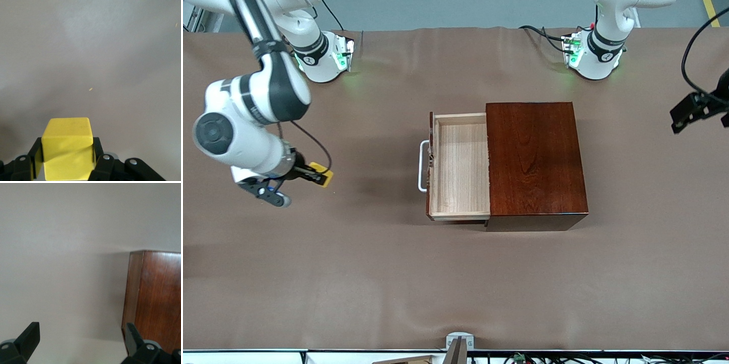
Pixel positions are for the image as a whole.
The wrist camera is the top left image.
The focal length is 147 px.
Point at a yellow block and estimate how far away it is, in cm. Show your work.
Location: (68, 149)
Edge pixels: (42, 151), (93, 147)
Size in the image = √((93 - 42)² + (151 - 147)²) = 51 px
Real size ≈ 4.8 cm
Distance from the camera = focal length × real size / size in the image = 147 × 4.8 / 51 = 13.8 cm
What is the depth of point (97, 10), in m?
0.315
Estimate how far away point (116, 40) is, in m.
0.335
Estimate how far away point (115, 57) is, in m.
0.345
